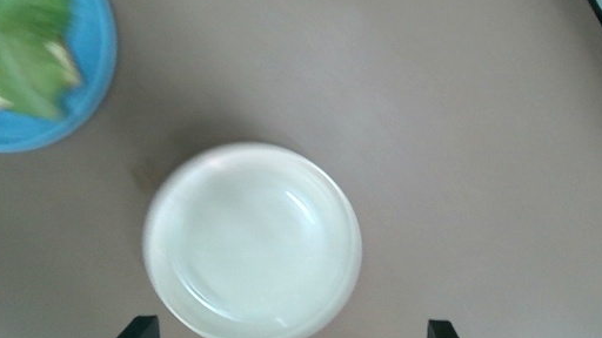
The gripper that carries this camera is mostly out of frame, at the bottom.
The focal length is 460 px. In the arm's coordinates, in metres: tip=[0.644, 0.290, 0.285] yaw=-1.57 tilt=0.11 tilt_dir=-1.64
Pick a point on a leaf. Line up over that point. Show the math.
Leaf: at (9, 1)
Spot straight below the gripper: (280, 191)
Error right in the image ≈ -0.215 m
Error up in the image ≈ 0.170 m
Image right, in the arm's axes = (cos(yaw), sin(yaw)) = (cos(-1.57), sin(-1.57)) = (0.001, -1.000)
Image up, in the arm's axes = (-sin(yaw), cos(yaw)) = (1.000, 0.001)
Move = error right × image right + error up × image up = -0.215 × (0.001, -1.000) + 0.170 × (1.000, 0.001) = (0.170, 0.215) m
Goal = tip + move = (0.644, 0.290) + (0.170, 0.215) = (0.814, 0.505) m
Distance to move = √(0.170² + 0.215²) = 0.274 m
Lined up already (within 0.02 m)? 0.274 ≥ 0.02, so no
